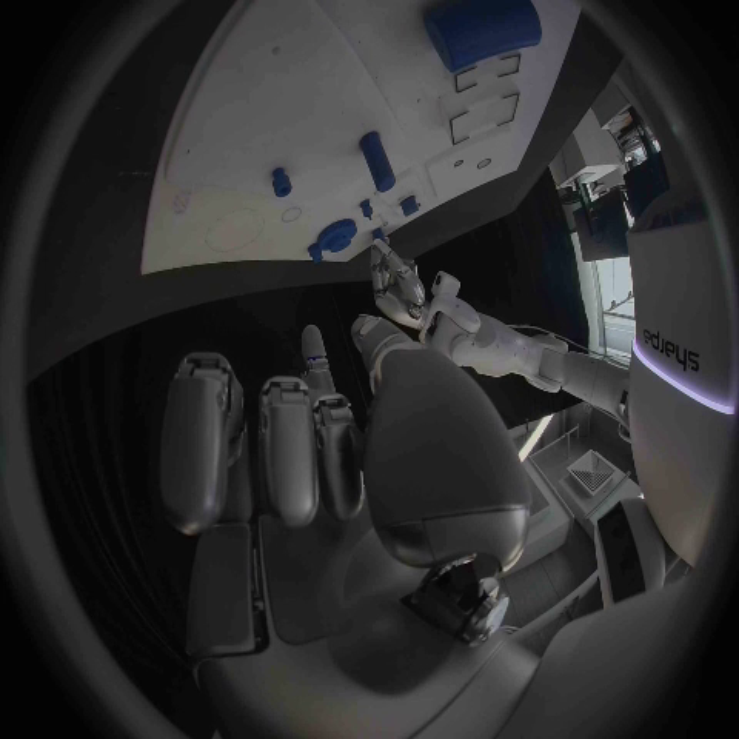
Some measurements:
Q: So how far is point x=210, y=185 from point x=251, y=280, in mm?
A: 229mm
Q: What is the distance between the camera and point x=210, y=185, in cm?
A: 9.0cm
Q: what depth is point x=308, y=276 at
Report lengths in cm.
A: 43.0cm
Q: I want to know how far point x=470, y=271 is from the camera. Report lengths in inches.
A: 38.6in
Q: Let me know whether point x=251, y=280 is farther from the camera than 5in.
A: Yep
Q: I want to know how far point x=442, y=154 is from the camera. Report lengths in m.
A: 0.178m
